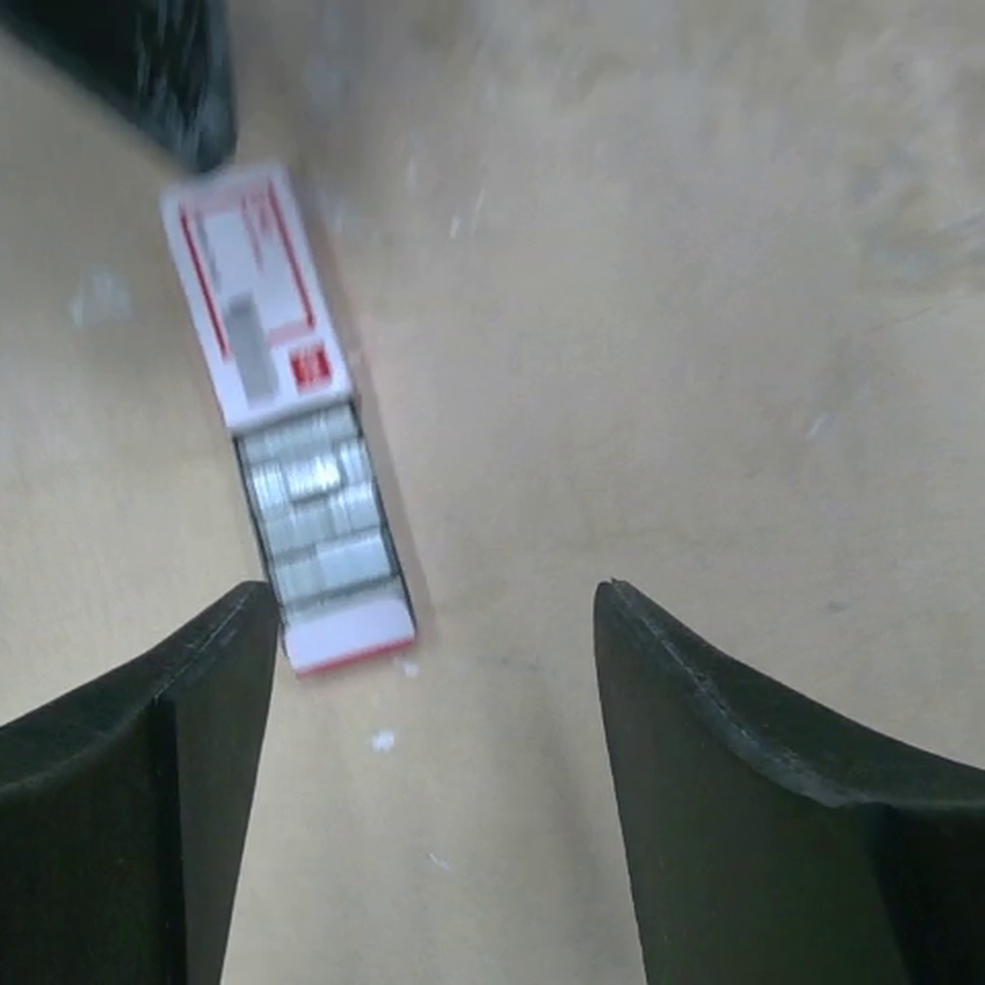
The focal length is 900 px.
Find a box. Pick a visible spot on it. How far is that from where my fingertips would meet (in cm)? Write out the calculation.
Where the fingertips would meet: at (433, 598), depth ≈ 15.0 cm
Box: at (237, 230), depth ≈ 24.4 cm
Forward = object depth − fingertip depth = 24.4 − 15.0 = 9.4 cm
Right of the fingertips ≈ -5.5 cm
Down from the fingertips ≈ -9.1 cm
Distance = √(forward² + right² + down²) = √(9.4² + (-5.5)² + (-9.1)²) = 14.2 cm
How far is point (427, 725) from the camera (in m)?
0.253
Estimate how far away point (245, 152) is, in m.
0.262
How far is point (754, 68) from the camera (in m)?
0.271
